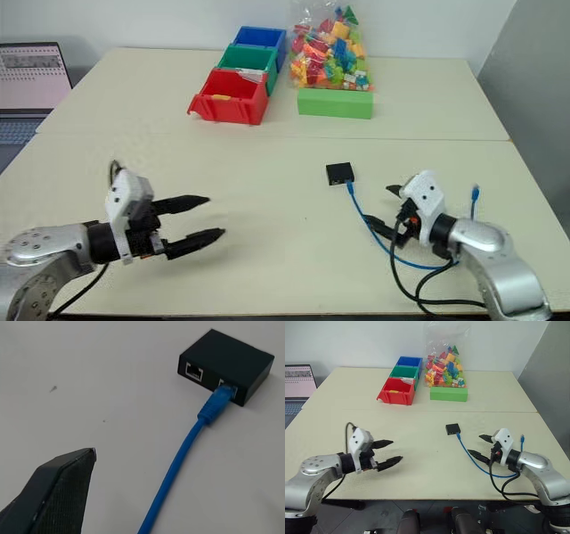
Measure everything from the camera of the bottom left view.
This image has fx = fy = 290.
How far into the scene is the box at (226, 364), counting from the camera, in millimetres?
200 mm, roughly.
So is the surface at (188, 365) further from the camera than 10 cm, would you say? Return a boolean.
true
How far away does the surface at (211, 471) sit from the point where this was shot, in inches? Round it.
About 6 in.
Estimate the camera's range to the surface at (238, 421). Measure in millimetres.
About 191 mm.
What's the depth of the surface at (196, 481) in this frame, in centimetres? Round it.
Close to 16 cm.
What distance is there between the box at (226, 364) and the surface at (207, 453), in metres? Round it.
The distance is about 0.07 m.
